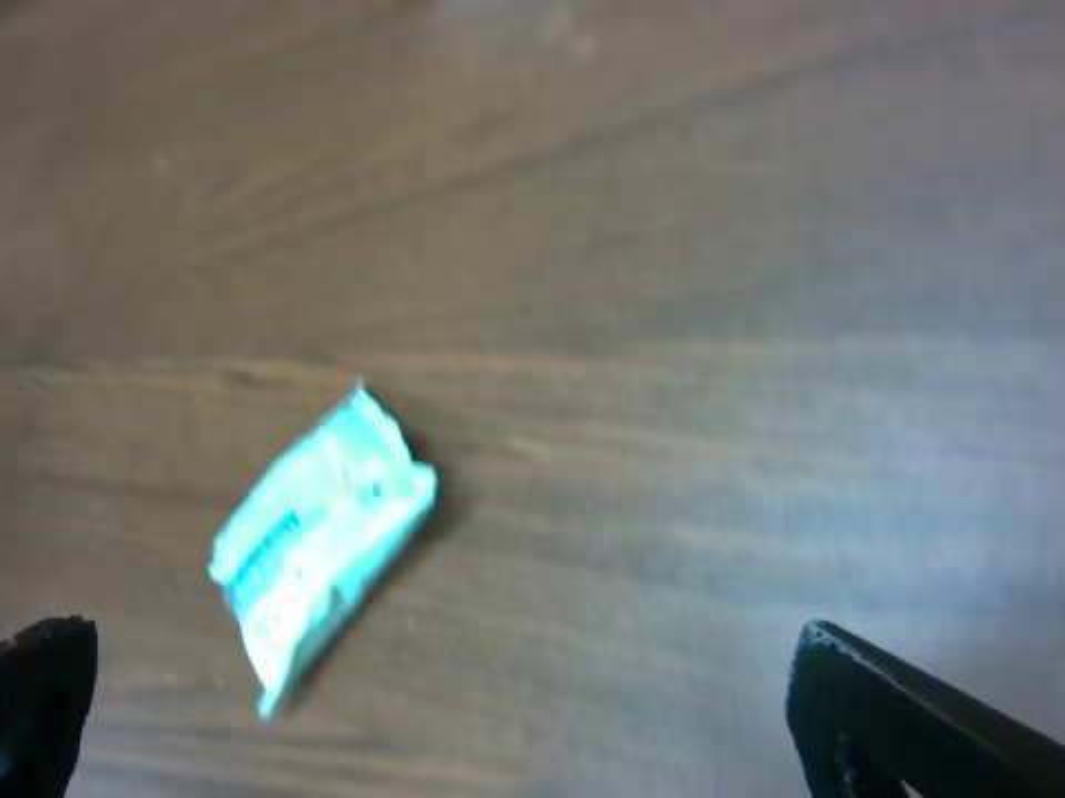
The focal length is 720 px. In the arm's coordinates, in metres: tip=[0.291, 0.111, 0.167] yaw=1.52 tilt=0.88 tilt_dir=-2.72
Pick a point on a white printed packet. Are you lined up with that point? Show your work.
White printed packet: at (318, 530)
Spot straight below the gripper: (695, 647)
Gap right in the picture ≈ -0.141 m
Gap up in the picture ≈ 0.045 m
Picture right, in the arm's axes = (cos(yaw), sin(yaw)) = (cos(1.52), sin(1.52)) = (0.051, 0.999)
Picture up, in the arm's axes = (-sin(yaw), cos(yaw)) = (-0.999, 0.051)
Move = gap right × picture right + gap up × picture up = -0.141 × (0.051, 0.999) + 0.045 × (-0.999, 0.051) = (-0.052, -0.139) m
Target = tip + move = (0.291, 0.111) + (-0.052, -0.139) = (0.239, -0.028) m
Length of the move = √((-0.052)² + (-0.139)²) = 0.148 m
Lined up (within 0.02 m)? 0.148 ≥ 0.02, so no
